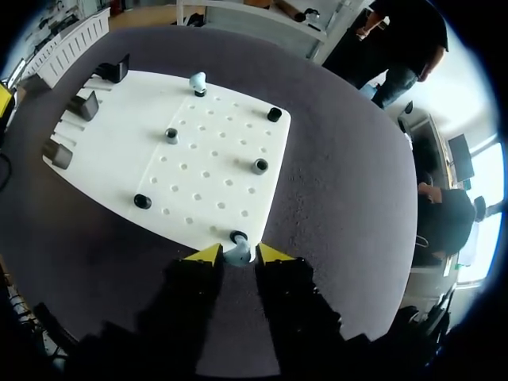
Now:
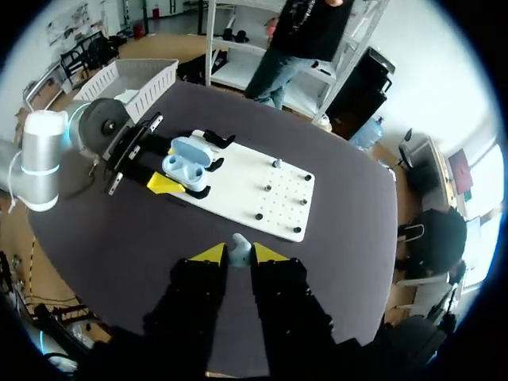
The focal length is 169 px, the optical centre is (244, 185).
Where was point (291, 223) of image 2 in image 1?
[226, 217]
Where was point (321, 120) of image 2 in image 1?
hidden
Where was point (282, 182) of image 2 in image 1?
[211, 124]
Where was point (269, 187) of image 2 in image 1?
[175, 134]
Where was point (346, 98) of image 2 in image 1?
[339, 58]
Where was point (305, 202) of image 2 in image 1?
[262, 165]
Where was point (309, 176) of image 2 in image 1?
[278, 112]
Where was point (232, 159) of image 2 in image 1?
[127, 95]
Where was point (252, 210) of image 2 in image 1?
[136, 187]
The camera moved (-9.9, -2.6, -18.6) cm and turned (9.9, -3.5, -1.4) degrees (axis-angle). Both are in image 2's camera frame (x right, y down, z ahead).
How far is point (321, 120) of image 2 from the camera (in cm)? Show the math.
Same point in image 1: hidden, so can't triangulate
Depth by eye ≈ 137.5 cm
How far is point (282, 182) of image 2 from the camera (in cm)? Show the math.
Same point in image 1: (211, 124)
Lens distortion: small
Without the rotation = (211, 124) rotated by (-9.9, 3.5, 1.4) degrees = (224, 155)
Disparity in x = 224 - 282 = -58 px
Pixels from centre = 224 - 244 = -20 px
Depth = (focal length * move right - pixels from centre * move ahead) / disparity = (169 * (-9.9) - (-20) * (-18.6)) / (-58) = (-1673.1 - 372) / (-58) = -2045.1 / (-58) = 35.3 cm
